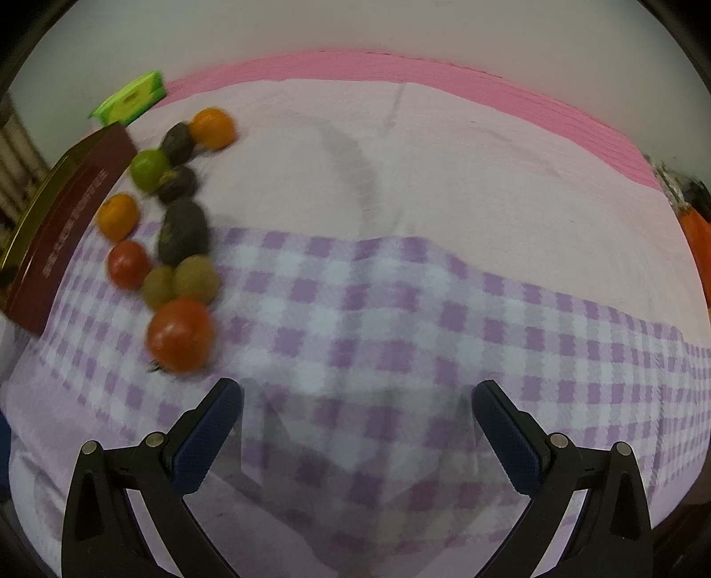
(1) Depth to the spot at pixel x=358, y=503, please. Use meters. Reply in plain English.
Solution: That's 0.080 meters.
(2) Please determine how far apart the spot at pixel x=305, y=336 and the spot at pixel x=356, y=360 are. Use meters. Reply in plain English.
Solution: Best guess: 0.026 meters.
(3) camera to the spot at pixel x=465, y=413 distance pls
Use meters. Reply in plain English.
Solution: The camera is 0.104 meters from the spot at pixel x=465, y=413.
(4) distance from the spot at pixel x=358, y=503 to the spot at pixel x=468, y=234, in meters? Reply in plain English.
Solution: roughly 0.144 meters
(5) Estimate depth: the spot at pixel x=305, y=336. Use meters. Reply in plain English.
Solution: It's 0.120 meters away.
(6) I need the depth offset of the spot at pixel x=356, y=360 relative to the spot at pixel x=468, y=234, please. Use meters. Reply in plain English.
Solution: Around -0.035 meters, I think.
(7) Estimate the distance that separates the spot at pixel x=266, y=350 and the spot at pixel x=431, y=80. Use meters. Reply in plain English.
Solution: Best guess: 0.352 meters.
